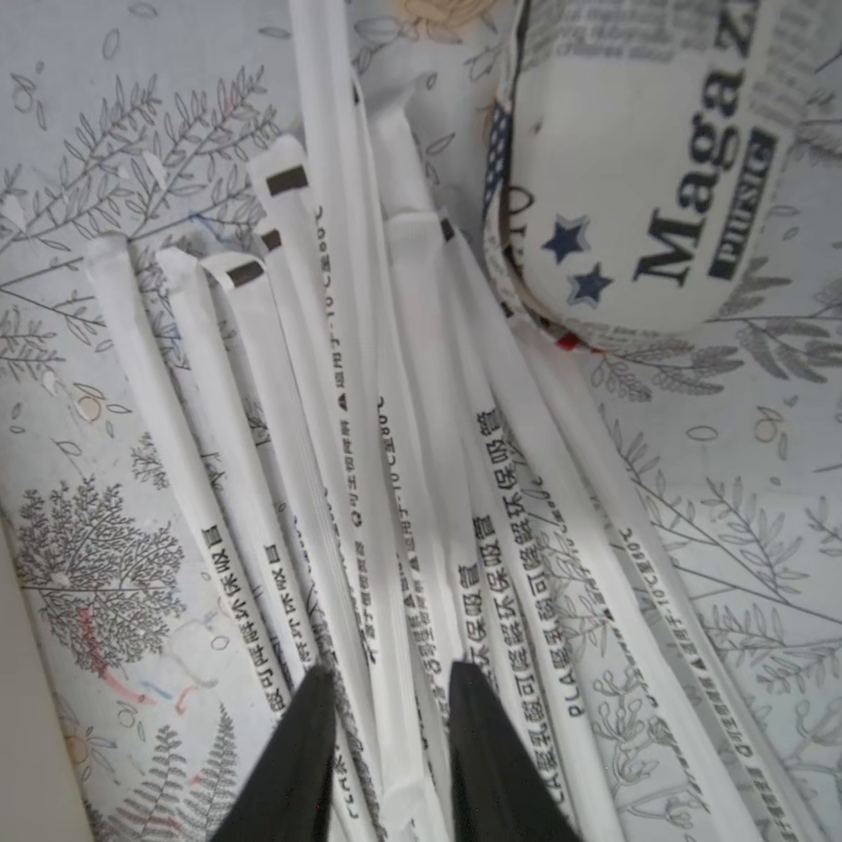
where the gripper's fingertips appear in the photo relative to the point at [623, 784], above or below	above
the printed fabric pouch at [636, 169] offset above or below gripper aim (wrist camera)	0.088 m up
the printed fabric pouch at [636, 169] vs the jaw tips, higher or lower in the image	higher
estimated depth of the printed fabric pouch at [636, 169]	0.092 m
